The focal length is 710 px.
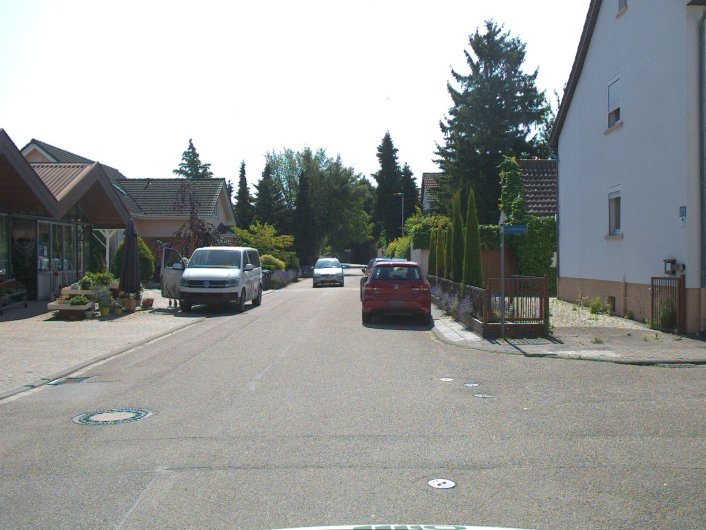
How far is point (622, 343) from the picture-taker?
41.8 feet

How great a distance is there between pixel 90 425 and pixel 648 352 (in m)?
8.93

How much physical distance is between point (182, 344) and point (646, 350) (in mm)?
8553

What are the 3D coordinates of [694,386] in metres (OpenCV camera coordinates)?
(4.23, 1.43, 8.74)

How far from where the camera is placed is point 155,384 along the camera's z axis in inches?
374

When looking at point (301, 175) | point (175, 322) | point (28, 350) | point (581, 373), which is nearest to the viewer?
point (581, 373)

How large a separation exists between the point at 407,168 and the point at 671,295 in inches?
2127

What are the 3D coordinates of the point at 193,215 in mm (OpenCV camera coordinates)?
(-8362, -2468, 37624)

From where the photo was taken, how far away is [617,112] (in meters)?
18.7

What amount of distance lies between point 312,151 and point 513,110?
64.5 ft

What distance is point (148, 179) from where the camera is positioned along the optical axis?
157 ft

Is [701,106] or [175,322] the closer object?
[701,106]

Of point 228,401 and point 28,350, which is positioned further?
point 28,350

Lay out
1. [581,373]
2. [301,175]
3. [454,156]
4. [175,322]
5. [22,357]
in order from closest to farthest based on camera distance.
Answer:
[581,373], [22,357], [175,322], [454,156], [301,175]

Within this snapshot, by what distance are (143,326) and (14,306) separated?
6227 millimetres

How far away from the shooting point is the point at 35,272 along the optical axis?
24.4 meters

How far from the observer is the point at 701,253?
14.1 meters

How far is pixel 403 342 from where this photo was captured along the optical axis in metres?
13.7

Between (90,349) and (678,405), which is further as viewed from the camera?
(90,349)

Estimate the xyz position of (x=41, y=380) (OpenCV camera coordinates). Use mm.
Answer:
(-4418, 1556, 10225)

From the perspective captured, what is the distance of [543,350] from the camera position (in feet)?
40.5

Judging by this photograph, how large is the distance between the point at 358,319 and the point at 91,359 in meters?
7.96

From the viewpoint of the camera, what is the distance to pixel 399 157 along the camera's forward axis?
69.4m
